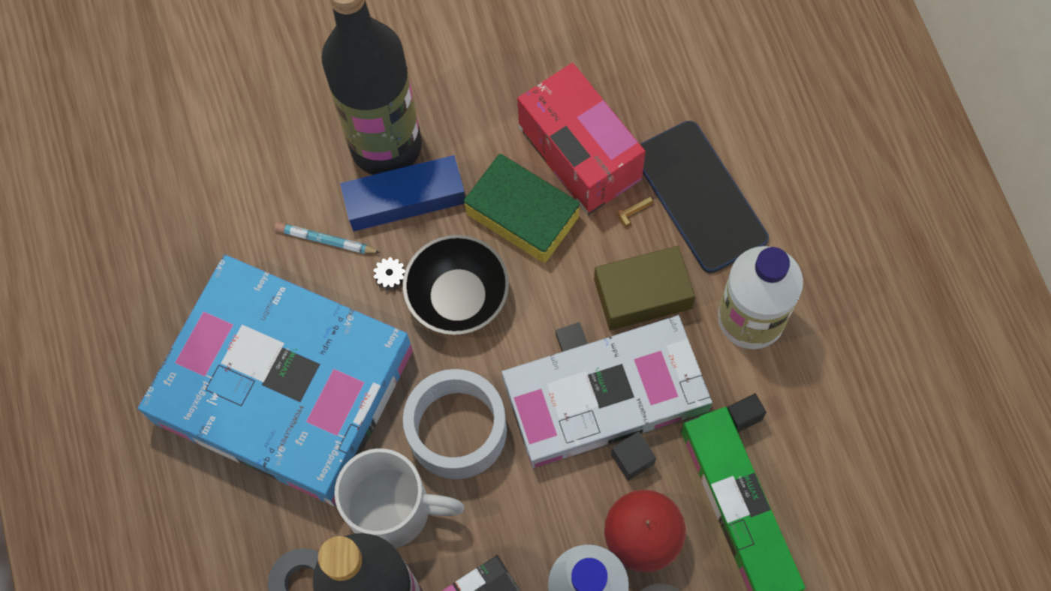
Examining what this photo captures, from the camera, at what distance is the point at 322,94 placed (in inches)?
59.21

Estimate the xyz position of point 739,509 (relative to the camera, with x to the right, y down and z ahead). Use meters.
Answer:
(0.198, 0.198, 1.307)

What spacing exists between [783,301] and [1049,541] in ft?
1.123

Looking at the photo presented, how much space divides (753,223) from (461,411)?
35.1 centimetres

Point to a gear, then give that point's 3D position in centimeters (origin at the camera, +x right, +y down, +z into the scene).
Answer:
(388, 269), at (-13.8, -2.6, 142.5)

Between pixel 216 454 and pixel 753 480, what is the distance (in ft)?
1.688

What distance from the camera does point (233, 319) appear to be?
1360 millimetres

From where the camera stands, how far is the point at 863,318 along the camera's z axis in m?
1.407

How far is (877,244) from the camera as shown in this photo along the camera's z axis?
143.3 cm

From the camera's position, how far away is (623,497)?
4.270ft

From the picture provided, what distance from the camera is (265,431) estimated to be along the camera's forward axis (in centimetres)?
132.2

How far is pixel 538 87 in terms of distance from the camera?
1.422 m

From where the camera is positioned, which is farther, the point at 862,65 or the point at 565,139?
the point at 862,65

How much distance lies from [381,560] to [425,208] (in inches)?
17.33

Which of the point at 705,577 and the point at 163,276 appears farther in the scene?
the point at 163,276

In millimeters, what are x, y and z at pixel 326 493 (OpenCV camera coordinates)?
(-183, 182, 1301)

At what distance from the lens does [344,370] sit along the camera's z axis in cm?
134.0
